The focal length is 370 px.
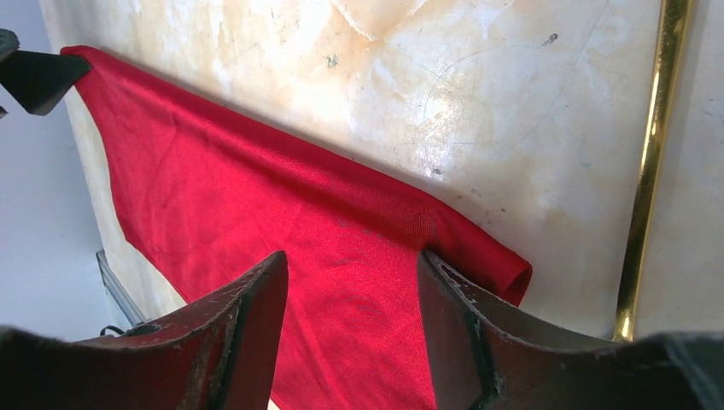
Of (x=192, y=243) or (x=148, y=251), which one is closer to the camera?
(x=192, y=243)

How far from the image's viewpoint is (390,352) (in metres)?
0.181

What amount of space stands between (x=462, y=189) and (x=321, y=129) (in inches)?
2.97

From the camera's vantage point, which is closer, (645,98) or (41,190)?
(645,98)

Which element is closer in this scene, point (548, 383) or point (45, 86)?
point (548, 383)

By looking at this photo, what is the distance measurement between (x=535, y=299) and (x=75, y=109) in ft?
2.030

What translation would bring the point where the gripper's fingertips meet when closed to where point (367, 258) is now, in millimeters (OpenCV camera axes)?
(6, 3, 23)

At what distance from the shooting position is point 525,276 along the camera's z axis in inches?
4.79

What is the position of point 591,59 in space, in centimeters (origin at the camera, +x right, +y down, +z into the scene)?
(5.9, -3.8, 9.5)

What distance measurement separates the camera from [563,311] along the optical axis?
0.118 meters

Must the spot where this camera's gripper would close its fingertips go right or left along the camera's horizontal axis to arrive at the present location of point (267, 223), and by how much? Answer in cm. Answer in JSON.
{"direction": "left", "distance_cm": 5.4}

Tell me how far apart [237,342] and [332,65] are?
0.387 feet

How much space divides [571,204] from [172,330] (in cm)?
10.8

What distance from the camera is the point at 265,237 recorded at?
23.3cm

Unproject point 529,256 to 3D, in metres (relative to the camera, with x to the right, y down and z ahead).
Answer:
(0.055, 0.016, 0.121)

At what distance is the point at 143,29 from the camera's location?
0.280 metres

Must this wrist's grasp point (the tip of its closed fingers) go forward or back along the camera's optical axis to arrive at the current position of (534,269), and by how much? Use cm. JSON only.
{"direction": "back", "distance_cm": 2.8}

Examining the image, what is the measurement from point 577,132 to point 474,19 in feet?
0.151

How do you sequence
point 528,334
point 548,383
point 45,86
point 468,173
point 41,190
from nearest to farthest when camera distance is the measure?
point 548,383
point 528,334
point 468,173
point 45,86
point 41,190

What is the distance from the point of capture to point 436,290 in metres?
0.114

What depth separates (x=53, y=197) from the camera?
2.022 feet

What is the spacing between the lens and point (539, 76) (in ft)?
0.342

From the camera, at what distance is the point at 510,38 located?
10.7 cm

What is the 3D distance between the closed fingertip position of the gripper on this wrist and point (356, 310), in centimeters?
5.3

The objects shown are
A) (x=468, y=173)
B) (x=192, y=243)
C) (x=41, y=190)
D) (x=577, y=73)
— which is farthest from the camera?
(x=41, y=190)

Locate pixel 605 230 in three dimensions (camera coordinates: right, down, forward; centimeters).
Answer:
(6.9, 0.6, 10.3)

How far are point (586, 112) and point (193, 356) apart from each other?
0.109m
